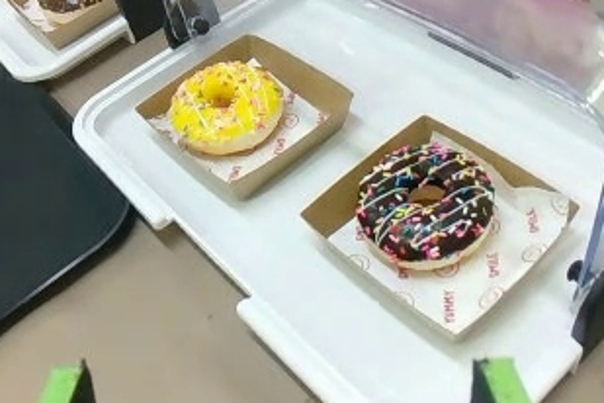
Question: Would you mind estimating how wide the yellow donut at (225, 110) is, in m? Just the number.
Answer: 0.092

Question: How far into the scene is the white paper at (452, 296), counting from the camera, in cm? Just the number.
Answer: 43.1

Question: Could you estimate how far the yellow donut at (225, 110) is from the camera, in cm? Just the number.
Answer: 56.3

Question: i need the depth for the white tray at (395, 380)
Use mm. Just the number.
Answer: 394

